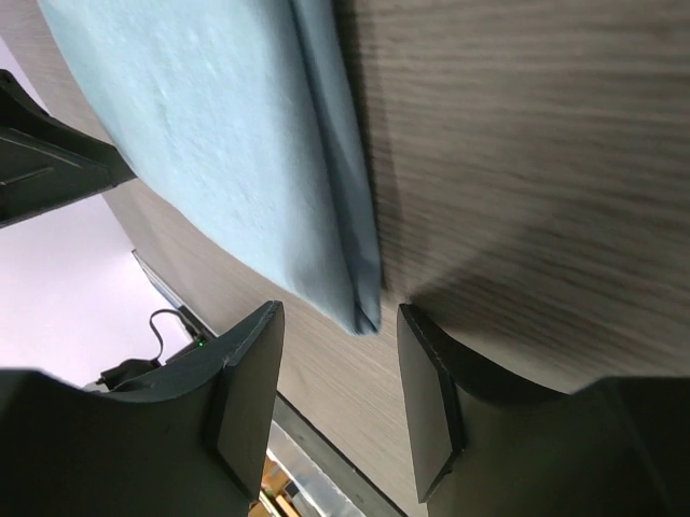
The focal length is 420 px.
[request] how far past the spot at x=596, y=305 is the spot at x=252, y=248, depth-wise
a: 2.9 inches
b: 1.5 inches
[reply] a
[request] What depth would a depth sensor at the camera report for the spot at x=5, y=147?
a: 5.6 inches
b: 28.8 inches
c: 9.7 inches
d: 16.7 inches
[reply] c
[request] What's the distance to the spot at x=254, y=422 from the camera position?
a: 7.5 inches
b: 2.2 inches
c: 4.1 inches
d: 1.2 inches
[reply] c
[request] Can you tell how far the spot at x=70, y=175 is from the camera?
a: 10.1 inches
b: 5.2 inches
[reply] a
